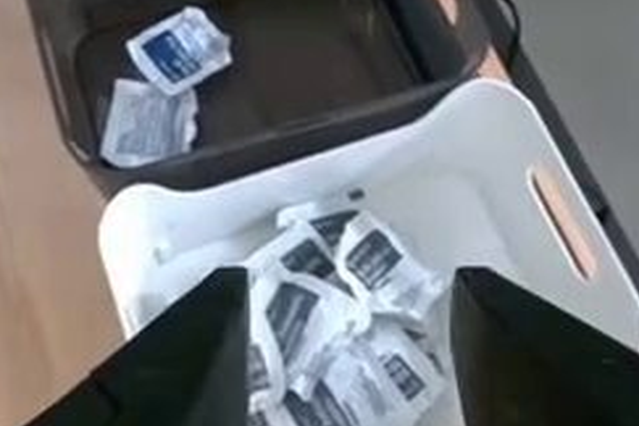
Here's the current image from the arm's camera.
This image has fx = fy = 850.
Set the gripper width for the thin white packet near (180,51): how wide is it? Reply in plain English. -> The width of the thin white packet near (180,51) is 4.7 cm.
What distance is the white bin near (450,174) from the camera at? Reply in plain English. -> The depth of the white bin near (450,174) is 43.4 cm.
